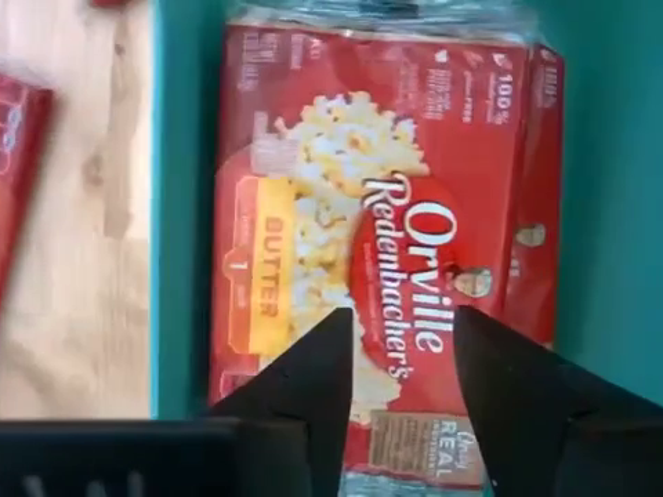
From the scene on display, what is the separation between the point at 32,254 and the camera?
0.227 metres

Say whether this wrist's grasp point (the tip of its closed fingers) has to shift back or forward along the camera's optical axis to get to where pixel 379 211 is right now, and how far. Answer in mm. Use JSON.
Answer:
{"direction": "forward", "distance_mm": 50}

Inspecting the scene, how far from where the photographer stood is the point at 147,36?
0.212 metres

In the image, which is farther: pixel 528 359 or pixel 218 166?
pixel 218 166

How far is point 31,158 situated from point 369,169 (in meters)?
0.162

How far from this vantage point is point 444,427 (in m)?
0.168

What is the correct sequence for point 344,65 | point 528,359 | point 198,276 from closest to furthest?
point 528,359
point 344,65
point 198,276

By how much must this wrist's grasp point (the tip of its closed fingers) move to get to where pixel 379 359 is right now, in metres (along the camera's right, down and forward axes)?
(0.000, 0.021, 0.057)

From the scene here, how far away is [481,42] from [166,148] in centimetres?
11.1

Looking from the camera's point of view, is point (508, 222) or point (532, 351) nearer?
point (532, 351)

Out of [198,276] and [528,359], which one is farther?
[198,276]

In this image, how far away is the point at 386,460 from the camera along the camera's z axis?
0.171 m

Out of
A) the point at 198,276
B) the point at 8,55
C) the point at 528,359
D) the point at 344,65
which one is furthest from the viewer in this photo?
the point at 8,55

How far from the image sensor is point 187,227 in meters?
0.165

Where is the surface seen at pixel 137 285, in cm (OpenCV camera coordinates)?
(-9.7, 1.8, 23.0)

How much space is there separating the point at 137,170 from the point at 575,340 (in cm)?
21.6

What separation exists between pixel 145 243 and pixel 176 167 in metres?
0.086

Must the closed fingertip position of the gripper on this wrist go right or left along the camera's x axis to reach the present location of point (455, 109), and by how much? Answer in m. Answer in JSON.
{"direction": "right", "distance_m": 0.025}

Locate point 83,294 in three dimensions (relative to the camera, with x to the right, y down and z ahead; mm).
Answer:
(-123, 23, 230)

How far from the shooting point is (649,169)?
150 mm

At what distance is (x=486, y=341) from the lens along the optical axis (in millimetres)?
82

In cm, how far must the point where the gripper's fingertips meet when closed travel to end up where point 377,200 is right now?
6.2

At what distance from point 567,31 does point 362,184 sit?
0.398ft

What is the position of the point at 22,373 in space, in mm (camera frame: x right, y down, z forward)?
(-156, 64, 235)

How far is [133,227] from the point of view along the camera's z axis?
0.225 m

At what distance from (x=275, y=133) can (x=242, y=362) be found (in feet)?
0.280

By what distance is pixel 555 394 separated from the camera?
2.43 inches
